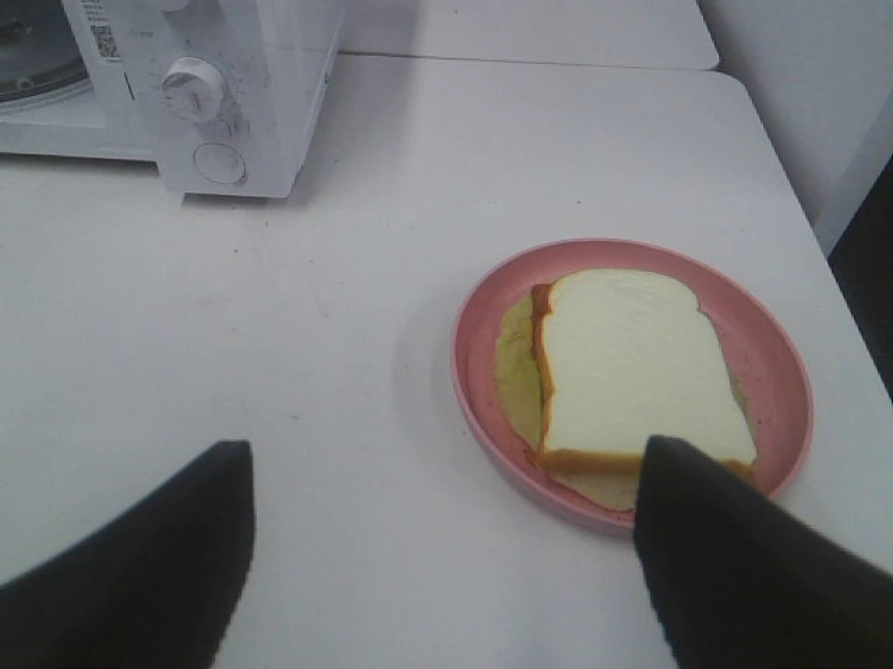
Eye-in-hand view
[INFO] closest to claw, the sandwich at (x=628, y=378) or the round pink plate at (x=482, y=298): the sandwich
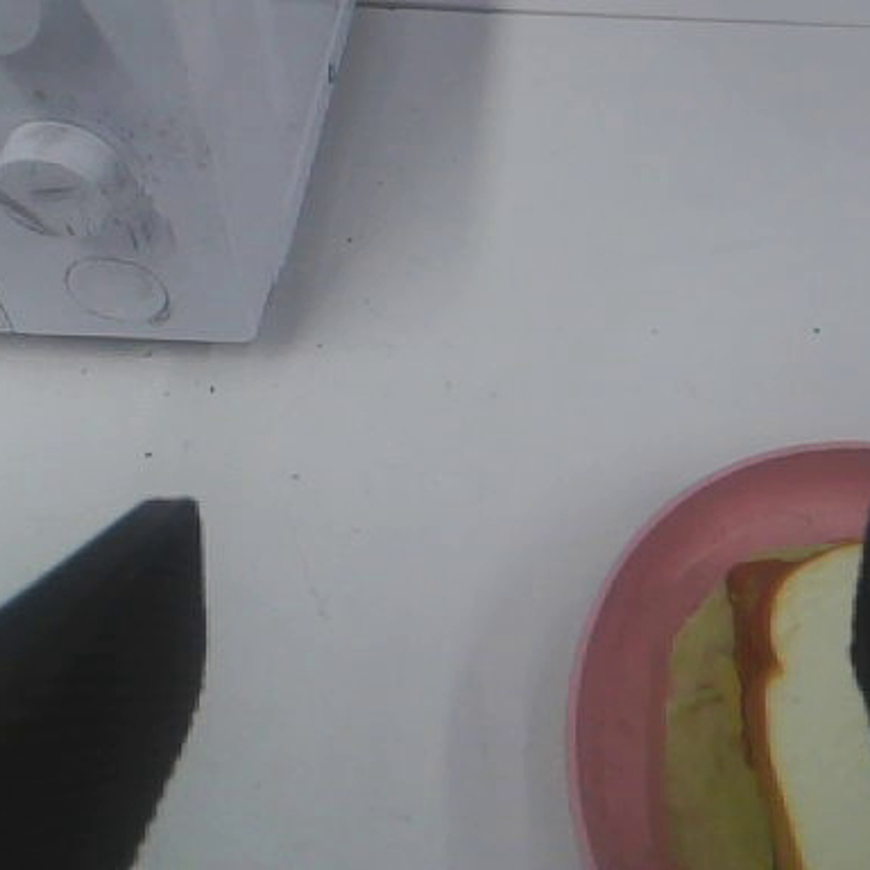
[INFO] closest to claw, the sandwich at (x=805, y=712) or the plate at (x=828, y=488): the sandwich
